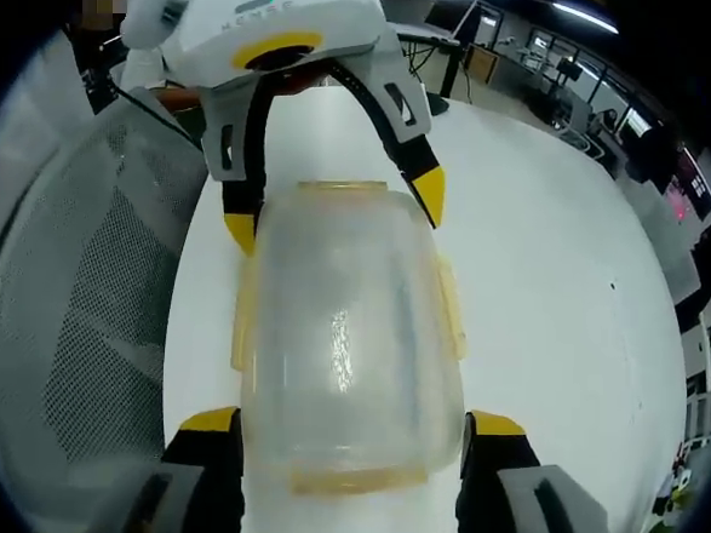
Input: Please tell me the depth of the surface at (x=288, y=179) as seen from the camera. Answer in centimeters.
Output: 27.5
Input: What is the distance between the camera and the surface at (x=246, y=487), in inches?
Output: 4.5
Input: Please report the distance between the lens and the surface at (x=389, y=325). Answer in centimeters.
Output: 16.5
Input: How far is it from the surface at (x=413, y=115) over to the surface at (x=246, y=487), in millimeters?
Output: 257
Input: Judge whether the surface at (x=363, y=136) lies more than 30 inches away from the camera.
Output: No.
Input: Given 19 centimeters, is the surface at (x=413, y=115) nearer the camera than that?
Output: Yes.
